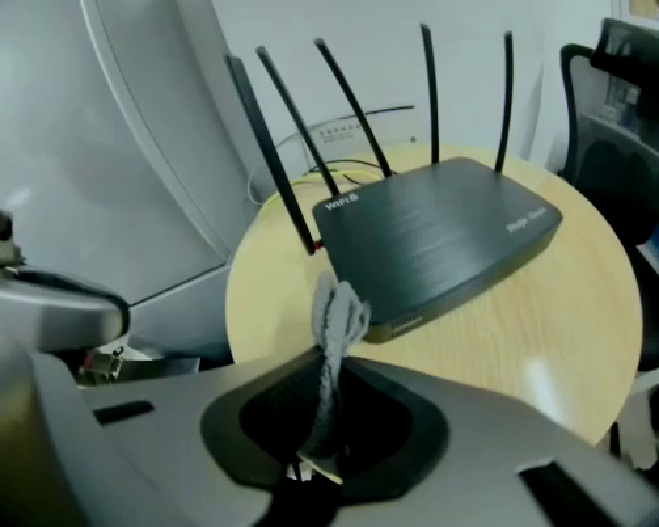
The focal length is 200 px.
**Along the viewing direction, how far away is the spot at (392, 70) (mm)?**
338

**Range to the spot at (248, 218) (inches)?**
22.1

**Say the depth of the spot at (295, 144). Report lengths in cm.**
47.0

